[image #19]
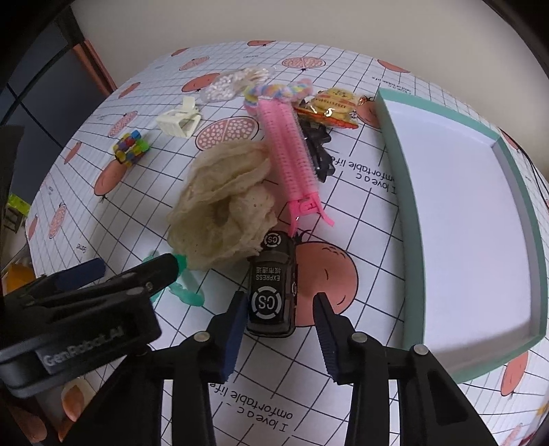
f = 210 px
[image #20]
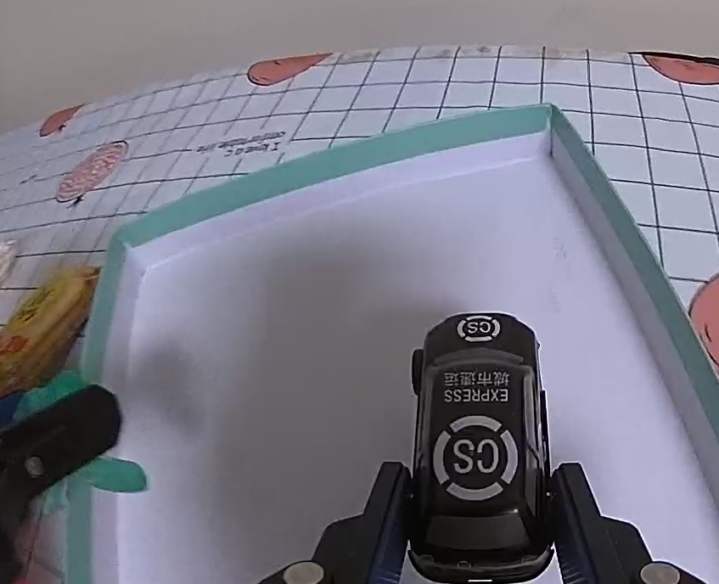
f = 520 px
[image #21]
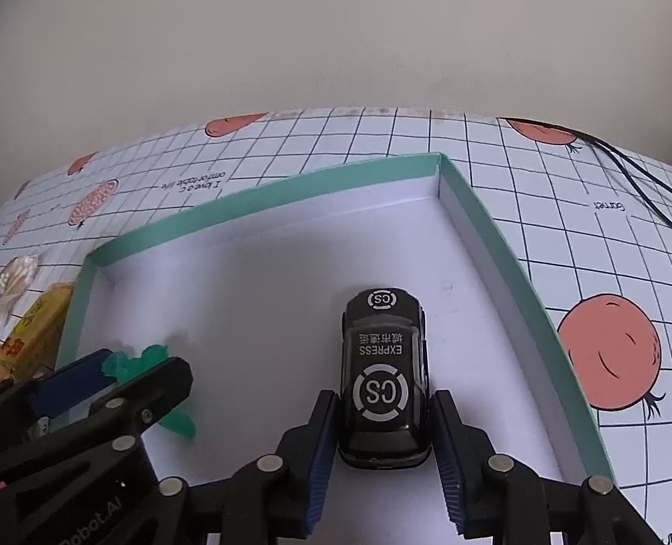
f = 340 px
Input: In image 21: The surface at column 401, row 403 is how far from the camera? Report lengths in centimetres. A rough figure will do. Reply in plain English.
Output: About 10 cm.
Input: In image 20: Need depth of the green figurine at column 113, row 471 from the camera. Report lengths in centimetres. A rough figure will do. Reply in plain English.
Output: Close to 16 cm.
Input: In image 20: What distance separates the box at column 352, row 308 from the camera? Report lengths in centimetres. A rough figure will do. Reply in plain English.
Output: The box at column 352, row 308 sits about 21 cm away.
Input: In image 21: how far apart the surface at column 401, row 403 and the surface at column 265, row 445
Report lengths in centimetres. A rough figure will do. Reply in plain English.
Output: Estimated: 6 cm.
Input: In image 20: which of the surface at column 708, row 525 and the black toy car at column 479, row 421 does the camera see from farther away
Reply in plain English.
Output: Farther: the surface at column 708, row 525
